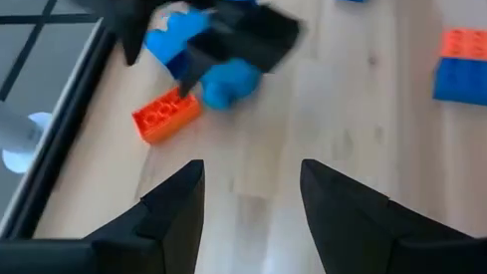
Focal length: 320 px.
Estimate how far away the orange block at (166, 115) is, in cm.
31.0
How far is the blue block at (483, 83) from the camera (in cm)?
25.9
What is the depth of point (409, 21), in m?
0.322
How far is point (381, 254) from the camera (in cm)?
6.1
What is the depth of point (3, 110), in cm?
128.4
